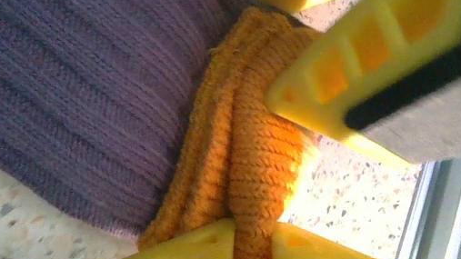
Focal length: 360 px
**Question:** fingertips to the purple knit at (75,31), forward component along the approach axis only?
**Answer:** Roughly 0.014 metres

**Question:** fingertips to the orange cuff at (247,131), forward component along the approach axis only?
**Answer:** Roughly 0.011 metres

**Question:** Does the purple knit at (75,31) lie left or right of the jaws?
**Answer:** Left

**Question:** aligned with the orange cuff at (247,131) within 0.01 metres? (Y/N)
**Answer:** N

